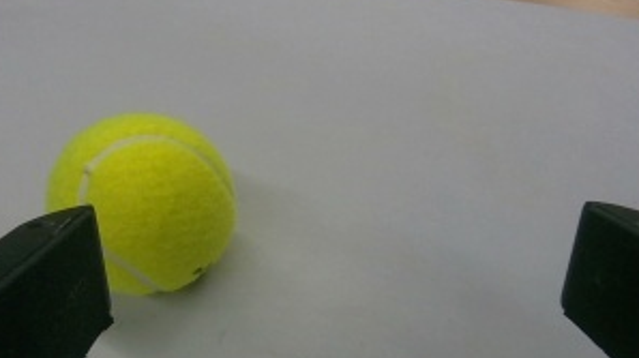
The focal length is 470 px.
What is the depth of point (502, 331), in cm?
16.9
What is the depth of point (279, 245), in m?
0.20
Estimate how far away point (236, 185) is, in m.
0.23
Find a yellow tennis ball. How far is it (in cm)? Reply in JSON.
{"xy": [140, 168], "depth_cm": 14.5}
